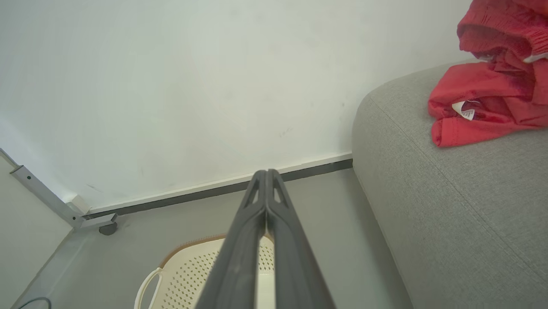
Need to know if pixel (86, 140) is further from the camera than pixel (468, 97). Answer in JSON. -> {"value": true}
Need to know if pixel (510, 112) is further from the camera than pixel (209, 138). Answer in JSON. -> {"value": false}
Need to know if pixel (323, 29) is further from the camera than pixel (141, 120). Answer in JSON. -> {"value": false}
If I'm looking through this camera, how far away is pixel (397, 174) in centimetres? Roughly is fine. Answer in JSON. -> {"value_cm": 33}
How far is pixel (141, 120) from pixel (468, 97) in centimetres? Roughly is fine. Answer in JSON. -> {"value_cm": 78}
